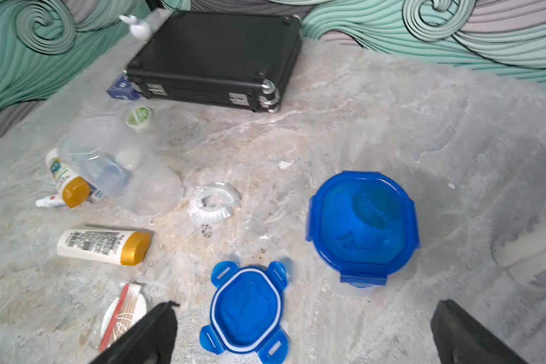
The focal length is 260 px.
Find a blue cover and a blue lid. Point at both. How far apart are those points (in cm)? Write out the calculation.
Blue cover: at (244, 329), depth ≈ 30.8 cm
Blue lid: at (361, 233), depth ≈ 20.9 cm
Gap in the image plane ≈ 17.2 cm
Depth gap = 30.8 - 20.9 = 9.9 cm
Total distance = √(gap in the image plane² + depth gap²) = √(17.2² + 9.9²) = 19.8 cm
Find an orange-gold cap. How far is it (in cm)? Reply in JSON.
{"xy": [137, 242], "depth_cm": 36.0}
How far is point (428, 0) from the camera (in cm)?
45.9
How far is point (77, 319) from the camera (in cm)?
33.0
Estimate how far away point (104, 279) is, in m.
0.356
